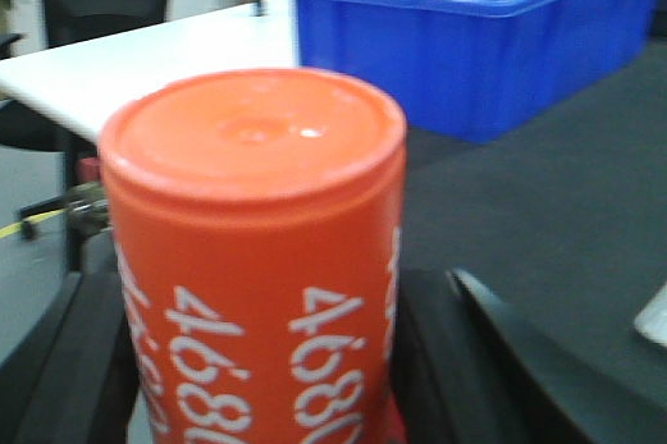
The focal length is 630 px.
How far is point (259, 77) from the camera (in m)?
0.107
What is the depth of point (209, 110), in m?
0.096
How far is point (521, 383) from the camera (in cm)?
7.8
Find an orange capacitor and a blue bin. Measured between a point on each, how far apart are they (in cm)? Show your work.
Orange capacitor: at (254, 277), depth ~ 7.7 cm
Blue bin: at (475, 35), depth ~ 72.6 cm
Difference across the image ~ 28.2 cm
Depth difference = 72.6 - 7.7 = 64.9 cm
Total distance = sqrt(difference across the image**2 + depth difference**2) = sqrt(28.2**2 + 64.9**2) = 70.8 cm
